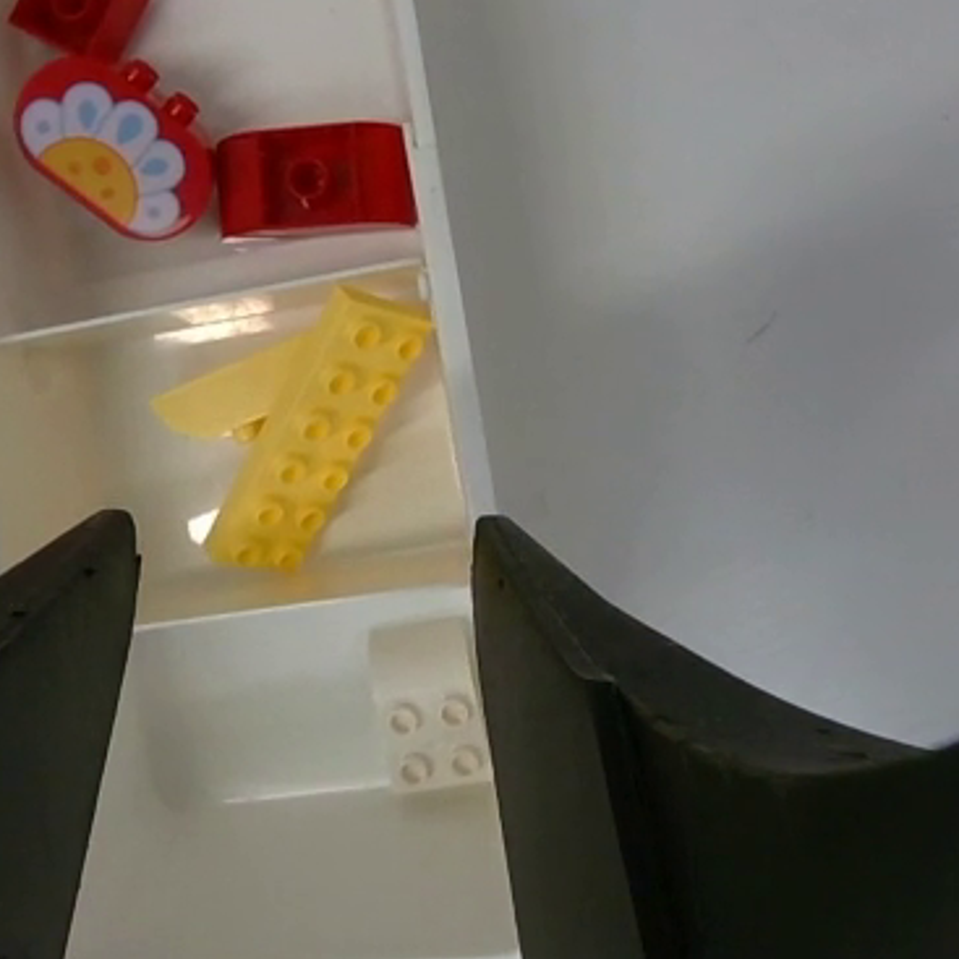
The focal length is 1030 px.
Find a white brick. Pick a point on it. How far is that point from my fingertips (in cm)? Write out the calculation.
Where the fingertips would meet: at (298, 540), depth ≈ 14.9 cm
White brick: at (427, 709), depth ≈ 31.7 cm
Ahead = object depth - fingertip depth = 31.7 - 14.9 = 16.8 cm
Right of the fingertips ≈ 3.3 cm
Down from the fingertips ≈ 7.4 cm
Distance = √(ahead² + right² + down²) = √(16.8² + 3.3² + 7.4²) = 18.7 cm
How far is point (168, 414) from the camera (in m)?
0.315
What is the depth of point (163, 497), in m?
0.348
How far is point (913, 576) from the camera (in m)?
0.316
